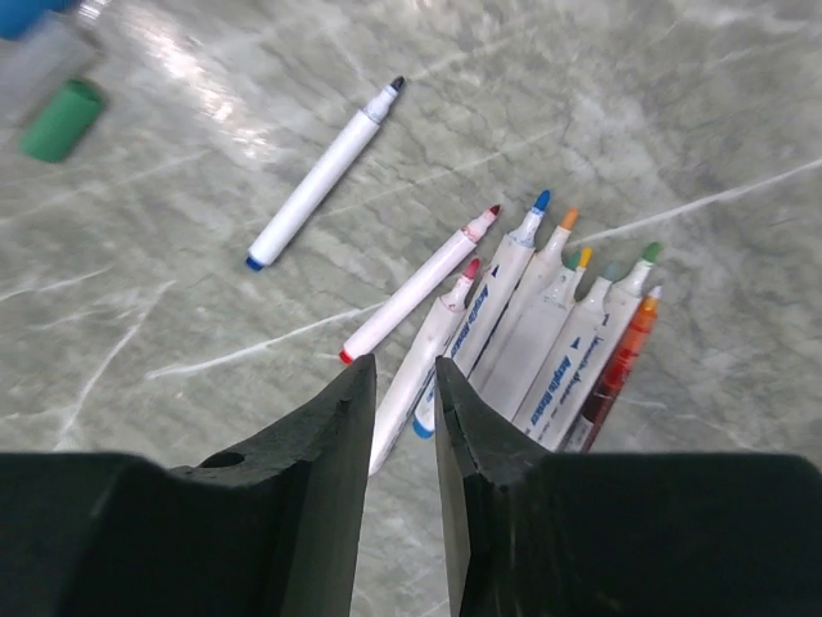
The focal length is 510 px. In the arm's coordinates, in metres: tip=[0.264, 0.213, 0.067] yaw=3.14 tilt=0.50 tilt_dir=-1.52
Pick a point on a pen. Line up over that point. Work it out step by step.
Pen: at (364, 125)
Where the gripper would land: (412, 305)
Offset right in the image ≈ -0.016 m
Offset up in the image ≈ 0.067 m
Image right, in the arm's axes = (cos(yaw), sin(yaw)) = (cos(3.14), sin(3.14)) = (-1.000, 0.002)
Image up, in the arm's axes = (-sin(yaw), cos(yaw)) = (-0.002, -1.000)
Move = offset right * image right + offset up * image up = -0.016 * (-1.000, 0.002) + 0.067 * (-0.002, -1.000) = (0.016, -0.067) m
New position = tip + move = (0.264, 0.213) + (0.016, -0.067) = (0.280, 0.146) m
Distance to move = sqrt(0.016^2 + (-0.067)^2) = 0.069 m
Lined up already (within 0.02 m)? 0.069 >= 0.02, so no
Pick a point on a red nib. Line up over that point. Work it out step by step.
Red nib: at (469, 273)
Where the gripper would land: (412, 305)
Offset right in the image ≈ 0.021 m
Offset up in the image ≈ 0.014 m
Image right, in the arm's axes = (cos(yaw), sin(yaw)) = (cos(3.14), sin(3.14)) = (-1.000, 0.002)
Image up, in the arm's axes = (-sin(yaw), cos(yaw)) = (-0.002, -1.000)
Move = offset right * image right + offset up * image up = 0.021 * (-1.000, 0.002) + 0.014 * (-0.002, -1.000) = (-0.021, -0.014) m
New position = tip + move = (0.264, 0.213) + (-0.021, -0.014) = (0.243, 0.199) m
Distance to move = sqrt((-0.021)^2 + (-0.014)^2) = 0.025 m
Lined up already (within 0.02 m)? 0.025 >= 0.02, so no
